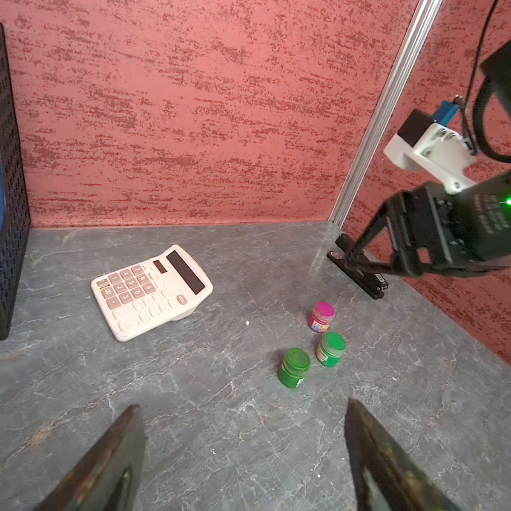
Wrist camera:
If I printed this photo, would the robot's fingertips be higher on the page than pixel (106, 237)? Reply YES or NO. NO.
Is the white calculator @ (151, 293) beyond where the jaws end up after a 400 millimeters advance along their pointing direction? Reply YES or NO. NO.
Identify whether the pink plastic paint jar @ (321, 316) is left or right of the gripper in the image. Right.
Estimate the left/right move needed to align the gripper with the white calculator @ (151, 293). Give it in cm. Left: 13.3 centimeters.
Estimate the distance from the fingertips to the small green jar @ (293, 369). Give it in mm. Around 285 millimeters.
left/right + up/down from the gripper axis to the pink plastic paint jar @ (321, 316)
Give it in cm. Right: 12.4 centimeters and down: 20.3 centimeters.
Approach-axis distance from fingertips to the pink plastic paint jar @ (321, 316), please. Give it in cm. Around 30.3 centimeters.
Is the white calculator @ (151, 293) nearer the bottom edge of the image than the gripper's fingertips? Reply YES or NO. NO.
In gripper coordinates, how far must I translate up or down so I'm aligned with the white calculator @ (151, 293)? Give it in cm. Down: 14.9 centimeters.
